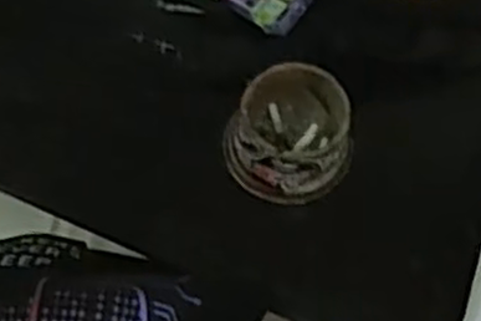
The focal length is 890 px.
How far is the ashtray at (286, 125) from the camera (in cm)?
70.6
